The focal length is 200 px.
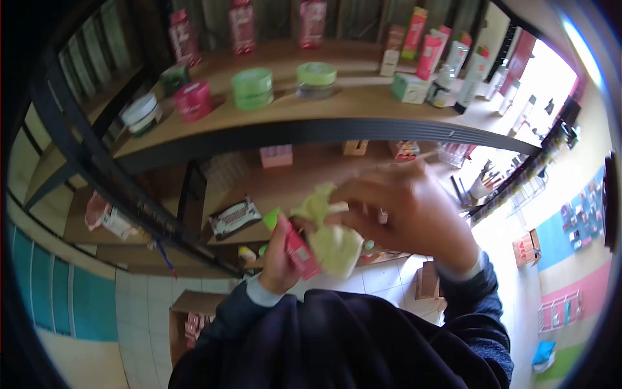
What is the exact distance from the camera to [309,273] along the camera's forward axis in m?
0.286

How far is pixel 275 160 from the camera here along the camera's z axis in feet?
2.222

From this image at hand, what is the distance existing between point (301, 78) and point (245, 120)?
9.1cm

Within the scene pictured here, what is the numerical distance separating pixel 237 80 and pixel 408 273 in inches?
62.42

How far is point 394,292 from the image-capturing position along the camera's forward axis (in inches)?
50.07

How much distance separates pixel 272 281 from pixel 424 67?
1.461 ft

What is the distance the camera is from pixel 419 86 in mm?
234

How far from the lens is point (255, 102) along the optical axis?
0.722 feet

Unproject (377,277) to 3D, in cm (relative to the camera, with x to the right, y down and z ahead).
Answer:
(48.2, 56.2, 133.8)

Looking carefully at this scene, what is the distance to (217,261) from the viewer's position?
2.941 ft

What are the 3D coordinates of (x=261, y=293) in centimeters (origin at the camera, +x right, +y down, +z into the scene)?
(-8.0, 14.4, 28.3)

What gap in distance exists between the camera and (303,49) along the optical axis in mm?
363

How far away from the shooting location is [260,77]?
0.208 meters

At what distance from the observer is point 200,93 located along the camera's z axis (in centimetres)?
19.7

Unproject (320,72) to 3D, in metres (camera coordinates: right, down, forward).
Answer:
(0.010, -0.166, 0.219)

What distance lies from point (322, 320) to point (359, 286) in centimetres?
114.6
